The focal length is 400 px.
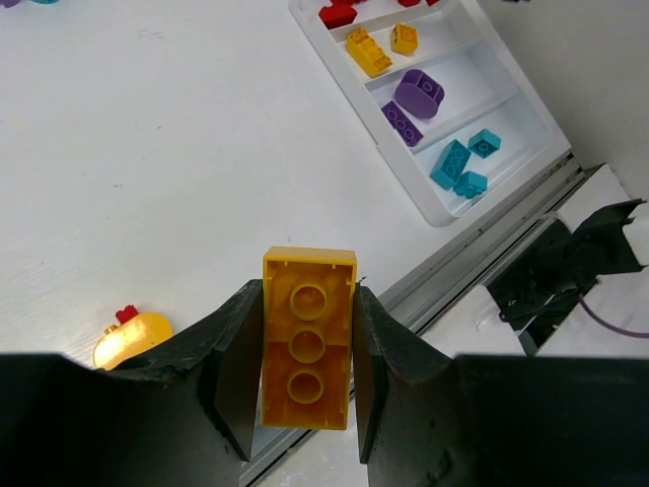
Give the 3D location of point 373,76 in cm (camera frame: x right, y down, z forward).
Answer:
(6.6, -22.9, 53.3)

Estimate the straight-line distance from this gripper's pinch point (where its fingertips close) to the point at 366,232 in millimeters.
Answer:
334

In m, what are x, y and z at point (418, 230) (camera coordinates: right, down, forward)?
(0.119, -0.021, 0.507)

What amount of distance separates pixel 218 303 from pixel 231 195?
116mm

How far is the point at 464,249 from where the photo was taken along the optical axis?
548 mm

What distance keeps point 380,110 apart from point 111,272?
1.173 feet

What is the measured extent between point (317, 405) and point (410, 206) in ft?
1.323

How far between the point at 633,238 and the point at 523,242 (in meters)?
0.157

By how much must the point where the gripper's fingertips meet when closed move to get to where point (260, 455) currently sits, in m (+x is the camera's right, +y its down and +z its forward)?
(-0.055, 0.180, 0.225)

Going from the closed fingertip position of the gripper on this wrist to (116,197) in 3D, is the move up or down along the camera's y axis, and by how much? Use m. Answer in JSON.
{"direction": "up", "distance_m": 0.064}

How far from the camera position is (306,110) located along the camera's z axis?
48.9 cm

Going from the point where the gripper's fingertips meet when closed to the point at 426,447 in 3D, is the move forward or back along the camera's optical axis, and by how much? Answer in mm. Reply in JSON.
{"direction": "back", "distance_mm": 98}

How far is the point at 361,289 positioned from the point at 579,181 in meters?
0.720

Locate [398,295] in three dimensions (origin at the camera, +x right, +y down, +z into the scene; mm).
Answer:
(88, 58, 478)

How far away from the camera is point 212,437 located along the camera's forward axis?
7.7cm

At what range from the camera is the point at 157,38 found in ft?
1.436

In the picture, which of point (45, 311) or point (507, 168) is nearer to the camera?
point (45, 311)

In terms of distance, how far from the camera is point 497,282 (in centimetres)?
52.4

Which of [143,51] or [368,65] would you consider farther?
[368,65]

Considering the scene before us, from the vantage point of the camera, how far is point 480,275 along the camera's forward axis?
0.538 meters

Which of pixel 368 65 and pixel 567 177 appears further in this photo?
pixel 567 177

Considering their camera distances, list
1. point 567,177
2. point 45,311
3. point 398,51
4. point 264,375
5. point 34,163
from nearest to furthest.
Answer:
point 264,375, point 45,311, point 34,163, point 398,51, point 567,177

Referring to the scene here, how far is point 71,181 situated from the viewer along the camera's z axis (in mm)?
367

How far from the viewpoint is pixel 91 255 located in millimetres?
358

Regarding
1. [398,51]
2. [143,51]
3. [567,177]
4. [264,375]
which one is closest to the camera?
[264,375]

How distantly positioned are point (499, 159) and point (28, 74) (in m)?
0.592

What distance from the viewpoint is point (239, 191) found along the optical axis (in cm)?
42.9
